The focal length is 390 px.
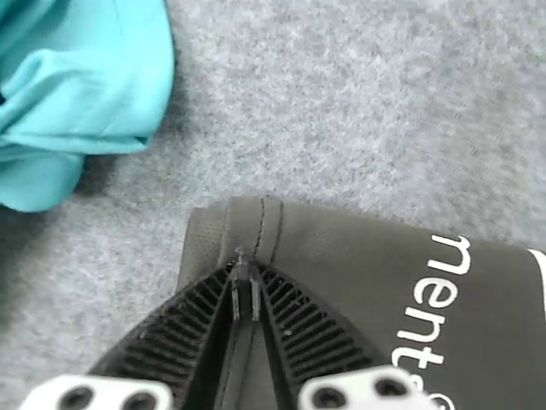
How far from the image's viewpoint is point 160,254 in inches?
5.20

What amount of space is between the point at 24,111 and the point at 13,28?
0.118ft

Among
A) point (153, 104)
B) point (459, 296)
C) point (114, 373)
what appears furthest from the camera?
point (459, 296)

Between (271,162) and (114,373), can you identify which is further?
(271,162)

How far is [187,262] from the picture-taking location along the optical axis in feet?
0.42

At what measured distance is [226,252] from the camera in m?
0.12

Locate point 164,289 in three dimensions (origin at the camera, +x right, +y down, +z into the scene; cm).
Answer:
(-3.4, 3.0, 13.2)

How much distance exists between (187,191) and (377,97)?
0.07 m

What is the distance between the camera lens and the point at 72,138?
96 mm

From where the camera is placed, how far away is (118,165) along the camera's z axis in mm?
130

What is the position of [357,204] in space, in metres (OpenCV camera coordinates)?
(0.032, 0.001, 0.135)

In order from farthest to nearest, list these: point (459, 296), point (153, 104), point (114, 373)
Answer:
point (459, 296) → point (153, 104) → point (114, 373)

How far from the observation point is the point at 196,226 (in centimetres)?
12.6

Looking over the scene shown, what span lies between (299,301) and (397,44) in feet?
0.31

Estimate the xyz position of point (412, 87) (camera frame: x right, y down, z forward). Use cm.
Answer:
(5.1, -4.0, 13.6)

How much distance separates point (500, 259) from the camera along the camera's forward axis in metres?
0.13

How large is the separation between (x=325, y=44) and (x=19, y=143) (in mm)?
98

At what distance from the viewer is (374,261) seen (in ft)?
0.41

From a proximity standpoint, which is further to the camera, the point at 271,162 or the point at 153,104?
the point at 271,162

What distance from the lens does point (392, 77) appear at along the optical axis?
135mm

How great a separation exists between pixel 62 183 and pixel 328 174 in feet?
0.28

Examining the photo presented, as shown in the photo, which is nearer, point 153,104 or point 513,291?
point 153,104

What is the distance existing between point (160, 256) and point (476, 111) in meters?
0.12
